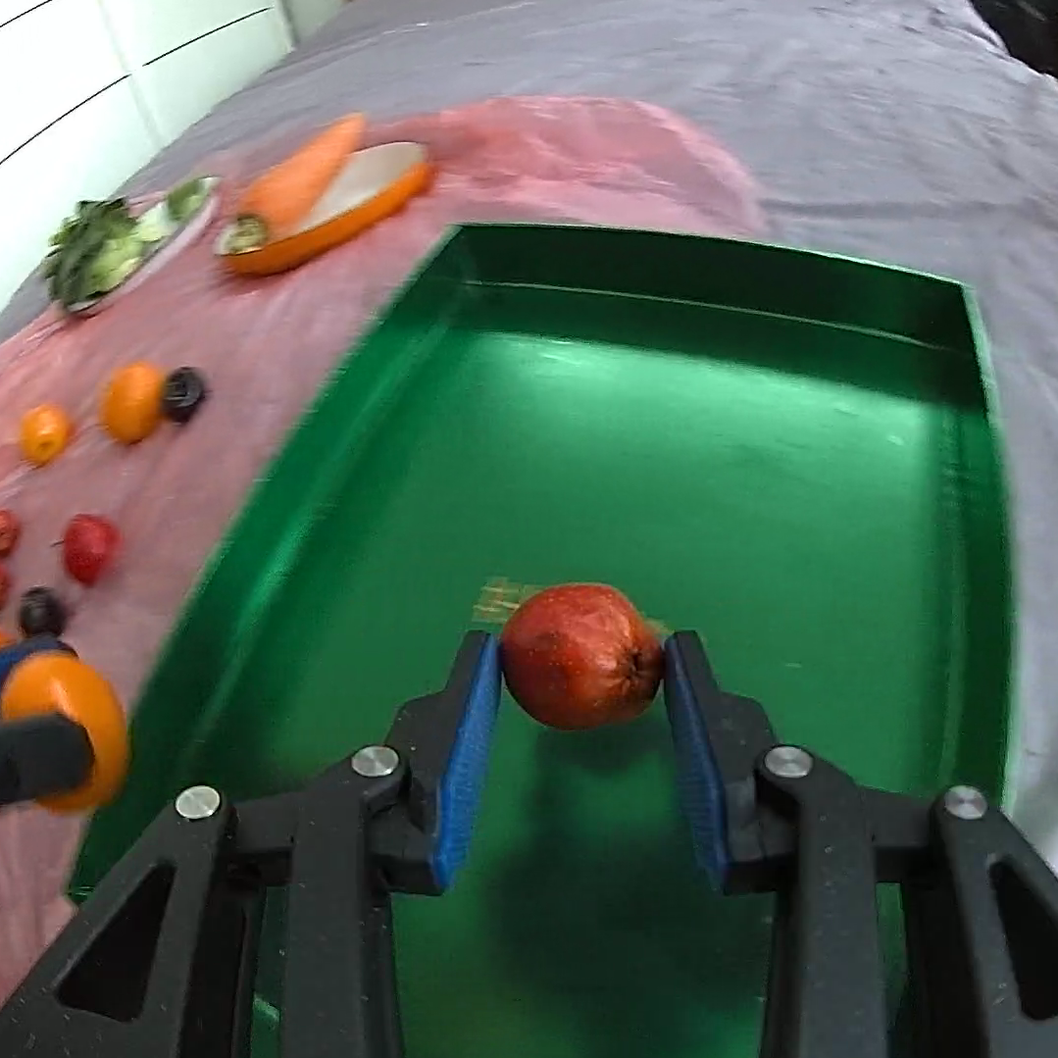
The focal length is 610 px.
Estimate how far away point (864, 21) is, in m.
0.609
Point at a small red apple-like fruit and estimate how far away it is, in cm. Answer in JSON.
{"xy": [583, 663], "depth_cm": 10.6}
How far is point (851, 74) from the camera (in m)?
0.444
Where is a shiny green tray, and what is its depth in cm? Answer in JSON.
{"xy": [752, 437], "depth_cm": 19.6}
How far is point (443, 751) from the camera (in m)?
0.083
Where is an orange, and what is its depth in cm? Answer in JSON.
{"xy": [131, 406], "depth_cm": 25.2}
